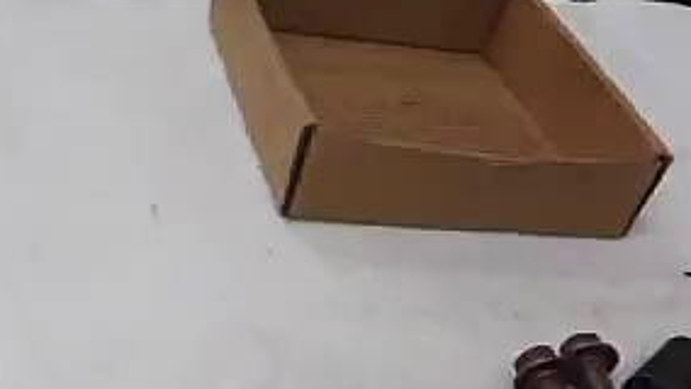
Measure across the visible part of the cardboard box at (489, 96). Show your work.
Real span: about 16.5 cm
Edges: (228, 78), (634, 106)
Span in the image = sqrt((634 - 228)^2 + (106 - 78)^2) = 407 px
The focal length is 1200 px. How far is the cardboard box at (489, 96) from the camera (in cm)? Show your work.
Depth = focal length * real span / span in the image = 1200 * 16.5 / 407 = 48.6 cm
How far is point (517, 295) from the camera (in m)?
0.421
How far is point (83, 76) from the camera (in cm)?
47.0
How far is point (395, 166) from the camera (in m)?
0.422
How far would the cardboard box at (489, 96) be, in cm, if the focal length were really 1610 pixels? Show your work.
Depth = focal length * real span / span in the image = 1610 * 16.5 / 407 = 65.3 cm
